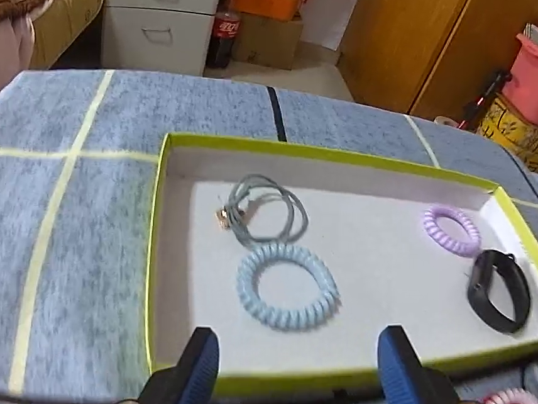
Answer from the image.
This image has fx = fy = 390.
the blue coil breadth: 0.053 m
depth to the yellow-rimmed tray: 0.278 m
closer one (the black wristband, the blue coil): The blue coil
